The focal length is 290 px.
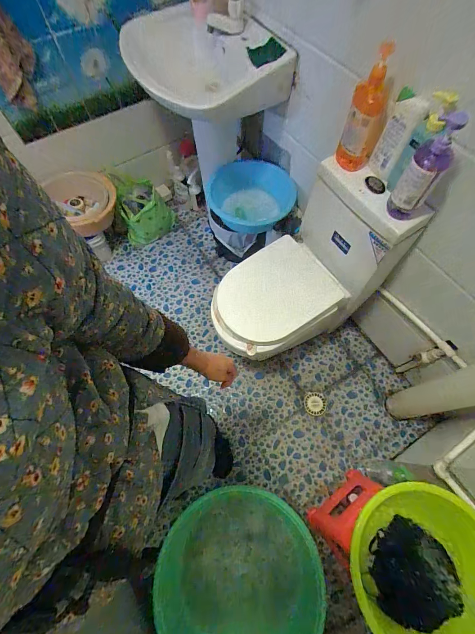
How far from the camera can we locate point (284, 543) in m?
1.111

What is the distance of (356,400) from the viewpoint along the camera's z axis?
54.90 inches

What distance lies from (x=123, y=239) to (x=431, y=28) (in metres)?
1.588

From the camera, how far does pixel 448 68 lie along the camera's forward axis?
682mm

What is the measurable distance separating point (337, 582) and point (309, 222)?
136.9 cm

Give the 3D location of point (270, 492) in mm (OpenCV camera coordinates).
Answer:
(136, 721, 1213)

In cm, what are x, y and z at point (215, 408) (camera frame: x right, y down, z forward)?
(-10.4, 42.8, 137.5)

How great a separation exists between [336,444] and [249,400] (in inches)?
16.99

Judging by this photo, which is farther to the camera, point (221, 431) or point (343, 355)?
point (343, 355)

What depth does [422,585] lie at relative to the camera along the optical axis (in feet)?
2.642

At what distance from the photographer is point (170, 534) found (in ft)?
3.789

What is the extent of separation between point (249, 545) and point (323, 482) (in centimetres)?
38.2

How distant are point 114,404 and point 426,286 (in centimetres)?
121.7

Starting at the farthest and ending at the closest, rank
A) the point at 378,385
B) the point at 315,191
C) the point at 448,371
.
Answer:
the point at 378,385 → the point at 448,371 → the point at 315,191

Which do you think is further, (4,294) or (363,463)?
(363,463)

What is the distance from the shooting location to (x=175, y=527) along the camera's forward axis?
45.72 inches

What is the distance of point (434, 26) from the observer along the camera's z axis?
64.4cm

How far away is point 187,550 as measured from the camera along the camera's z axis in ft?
3.691

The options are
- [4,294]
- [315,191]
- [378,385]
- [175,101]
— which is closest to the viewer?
[4,294]

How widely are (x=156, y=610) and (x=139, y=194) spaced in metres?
1.829

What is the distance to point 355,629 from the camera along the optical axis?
1023 millimetres

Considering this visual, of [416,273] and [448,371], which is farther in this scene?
[448,371]

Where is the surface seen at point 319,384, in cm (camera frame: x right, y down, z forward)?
(39.6, 32.8, 142.8)
